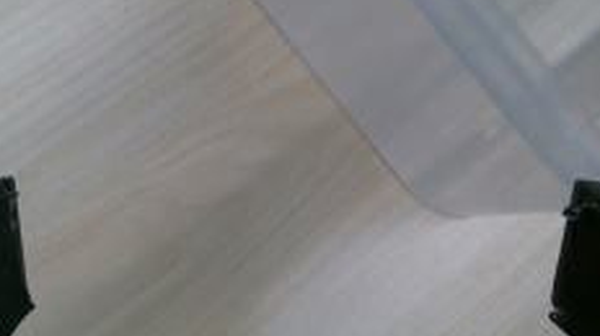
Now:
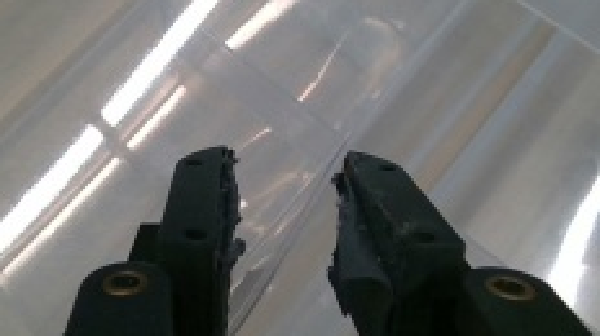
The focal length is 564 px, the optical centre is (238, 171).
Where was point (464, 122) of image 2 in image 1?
out of view
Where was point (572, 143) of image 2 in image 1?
out of view
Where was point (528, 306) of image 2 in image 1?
on the gripper
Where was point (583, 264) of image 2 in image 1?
out of view
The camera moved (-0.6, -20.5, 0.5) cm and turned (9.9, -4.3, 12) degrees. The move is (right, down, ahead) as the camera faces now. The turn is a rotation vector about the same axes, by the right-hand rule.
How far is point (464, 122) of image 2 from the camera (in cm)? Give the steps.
Match in image 1: out of view, so can't triangulate
Estimated depth ≈ 28.0 cm
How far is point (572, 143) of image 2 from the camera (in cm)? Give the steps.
Match in image 1: out of view, so can't triangulate
Estimated depth ≈ 27.5 cm
